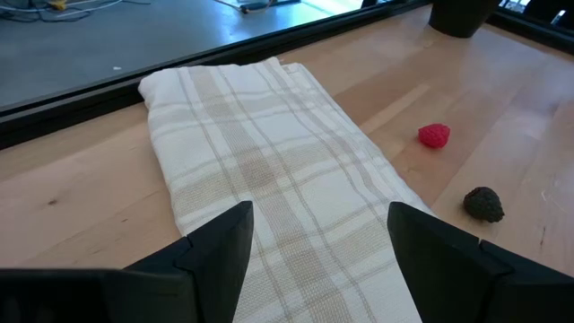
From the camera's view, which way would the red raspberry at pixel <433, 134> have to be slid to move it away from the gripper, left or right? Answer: Right
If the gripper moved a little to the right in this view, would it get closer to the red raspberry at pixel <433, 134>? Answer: Yes
